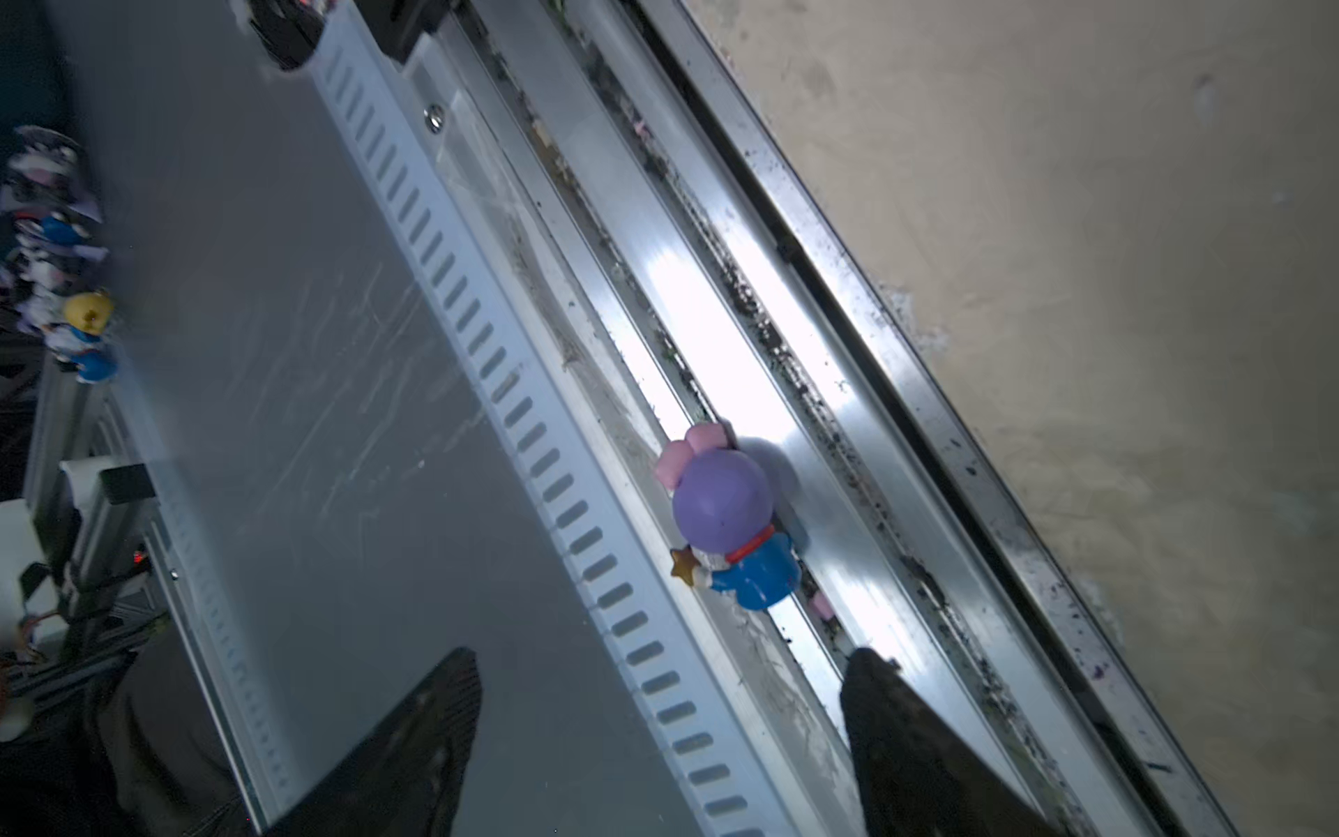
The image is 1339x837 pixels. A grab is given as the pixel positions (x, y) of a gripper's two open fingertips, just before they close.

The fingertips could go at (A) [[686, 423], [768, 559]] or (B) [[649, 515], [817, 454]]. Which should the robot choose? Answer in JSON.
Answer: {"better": "B", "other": "finger_hits_object"}

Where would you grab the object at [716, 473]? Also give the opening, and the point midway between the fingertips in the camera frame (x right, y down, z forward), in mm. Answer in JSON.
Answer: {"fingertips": [[658, 526], [812, 483]], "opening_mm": 53, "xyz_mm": [20, 27, 144]}

